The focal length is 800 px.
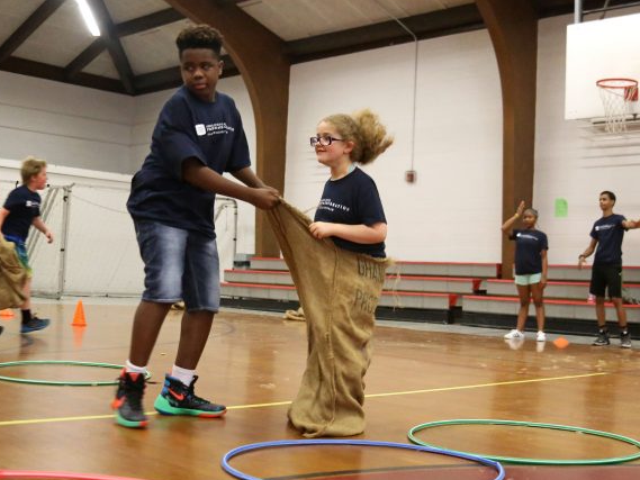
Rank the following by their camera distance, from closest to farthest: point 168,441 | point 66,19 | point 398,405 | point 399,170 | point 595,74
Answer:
point 168,441, point 398,405, point 595,74, point 399,170, point 66,19

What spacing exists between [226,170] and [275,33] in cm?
1423

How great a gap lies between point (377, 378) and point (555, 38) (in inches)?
391

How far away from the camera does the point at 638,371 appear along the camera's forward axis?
6.53 m

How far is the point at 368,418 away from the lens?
3.81m

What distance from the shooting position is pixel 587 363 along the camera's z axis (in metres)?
7.13

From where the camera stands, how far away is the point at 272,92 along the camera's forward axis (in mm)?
17579

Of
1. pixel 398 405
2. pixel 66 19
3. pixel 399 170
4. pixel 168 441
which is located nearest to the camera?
pixel 168 441

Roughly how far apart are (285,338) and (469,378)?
319 cm

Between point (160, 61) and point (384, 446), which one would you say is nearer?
point (384, 446)

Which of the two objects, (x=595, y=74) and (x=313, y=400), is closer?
(x=313, y=400)

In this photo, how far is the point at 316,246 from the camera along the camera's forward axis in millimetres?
3445

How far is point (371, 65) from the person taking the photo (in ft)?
53.6

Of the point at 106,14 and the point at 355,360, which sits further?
the point at 106,14

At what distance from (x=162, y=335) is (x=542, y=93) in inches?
336

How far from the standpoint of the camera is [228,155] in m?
3.71

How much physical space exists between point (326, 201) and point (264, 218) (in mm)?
13858

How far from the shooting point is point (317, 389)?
342 centimetres

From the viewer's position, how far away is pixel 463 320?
12.8 metres

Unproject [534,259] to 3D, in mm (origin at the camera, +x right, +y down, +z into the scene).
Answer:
(2728, 243, 9981)

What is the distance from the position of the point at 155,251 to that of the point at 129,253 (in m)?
15.7

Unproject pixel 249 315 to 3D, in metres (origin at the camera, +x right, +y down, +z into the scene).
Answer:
(-1.18, 1.26, 13.48)

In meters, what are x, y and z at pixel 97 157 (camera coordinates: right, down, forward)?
(-5.93, -2.19, 21.73)
